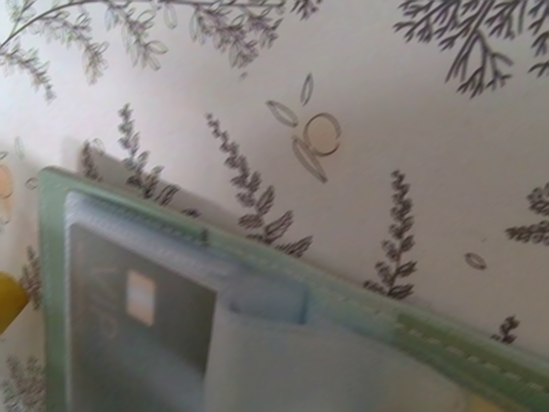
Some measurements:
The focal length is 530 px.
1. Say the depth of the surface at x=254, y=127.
4.1 inches.
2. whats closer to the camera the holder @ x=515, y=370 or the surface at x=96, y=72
The holder @ x=515, y=370.
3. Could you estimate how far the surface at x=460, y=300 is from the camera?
3.3 inches.
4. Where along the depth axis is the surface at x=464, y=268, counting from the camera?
3.3 inches.
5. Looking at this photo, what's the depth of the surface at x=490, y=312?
3.2 inches.
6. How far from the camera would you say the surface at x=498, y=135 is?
3.1 inches.
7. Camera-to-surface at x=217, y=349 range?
3.8 inches.
